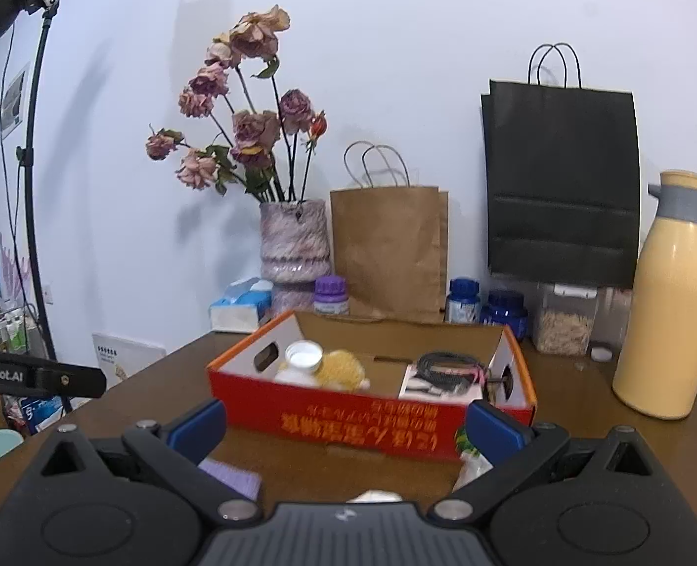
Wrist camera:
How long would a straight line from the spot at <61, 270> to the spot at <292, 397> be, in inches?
52.6in
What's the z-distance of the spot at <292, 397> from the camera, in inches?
13.0in
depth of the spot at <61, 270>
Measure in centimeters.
111.3cm
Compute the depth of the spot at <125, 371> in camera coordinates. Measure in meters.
1.063m
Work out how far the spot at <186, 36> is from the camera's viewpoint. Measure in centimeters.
74.7cm
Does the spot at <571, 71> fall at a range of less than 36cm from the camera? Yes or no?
no
